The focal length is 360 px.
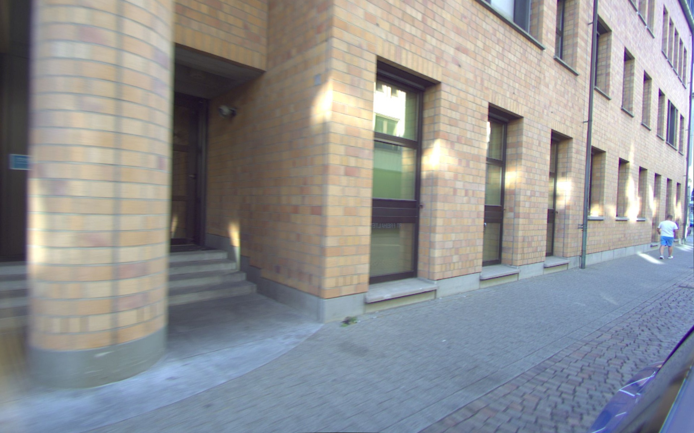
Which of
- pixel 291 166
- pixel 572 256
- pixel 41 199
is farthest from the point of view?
pixel 572 256

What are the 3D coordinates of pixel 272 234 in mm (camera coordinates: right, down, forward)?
(-1056, 319, 5414)

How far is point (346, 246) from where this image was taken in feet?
15.2

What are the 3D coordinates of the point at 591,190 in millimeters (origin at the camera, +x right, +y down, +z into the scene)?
(6908, -594, 9964)

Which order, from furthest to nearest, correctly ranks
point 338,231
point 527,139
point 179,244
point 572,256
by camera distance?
point 572,256 → point 527,139 → point 179,244 → point 338,231

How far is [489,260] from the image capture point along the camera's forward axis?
768 cm

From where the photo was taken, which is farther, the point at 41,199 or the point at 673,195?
the point at 673,195

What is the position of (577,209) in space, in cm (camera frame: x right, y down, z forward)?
(649, -9, 992)

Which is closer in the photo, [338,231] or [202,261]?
[338,231]

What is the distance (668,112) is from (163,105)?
73.9ft

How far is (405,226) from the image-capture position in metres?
6.32

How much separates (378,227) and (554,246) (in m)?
6.80

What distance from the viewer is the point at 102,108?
2.77m

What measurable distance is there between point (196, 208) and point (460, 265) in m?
5.39

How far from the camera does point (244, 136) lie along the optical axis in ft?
20.1

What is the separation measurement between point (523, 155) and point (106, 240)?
773cm

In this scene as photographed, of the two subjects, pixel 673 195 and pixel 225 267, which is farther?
pixel 673 195

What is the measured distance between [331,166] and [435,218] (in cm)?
230

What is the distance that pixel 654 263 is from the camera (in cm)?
1159

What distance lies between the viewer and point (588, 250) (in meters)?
10.6

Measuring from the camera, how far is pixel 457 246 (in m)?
6.25

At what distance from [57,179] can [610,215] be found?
14376mm

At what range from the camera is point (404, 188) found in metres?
5.97
